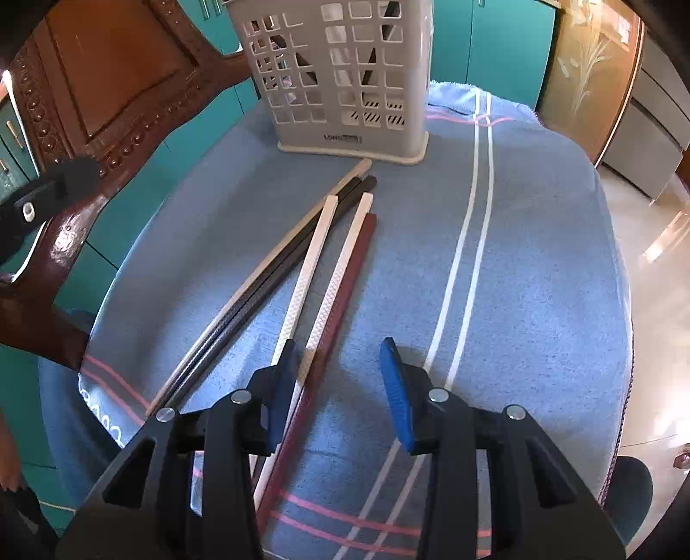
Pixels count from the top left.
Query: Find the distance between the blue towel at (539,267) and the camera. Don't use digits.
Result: Thirteen centimetres.
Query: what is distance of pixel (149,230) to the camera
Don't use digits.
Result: Seventeen centimetres.
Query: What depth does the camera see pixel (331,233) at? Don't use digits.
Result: Sixteen centimetres.
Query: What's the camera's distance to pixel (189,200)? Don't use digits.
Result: Eighteen centimetres.
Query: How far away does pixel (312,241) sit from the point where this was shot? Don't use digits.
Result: Fifteen centimetres.
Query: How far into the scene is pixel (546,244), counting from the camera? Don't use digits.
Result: Fourteen centimetres.
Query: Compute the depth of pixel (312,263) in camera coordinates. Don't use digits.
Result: Fifteen centimetres.
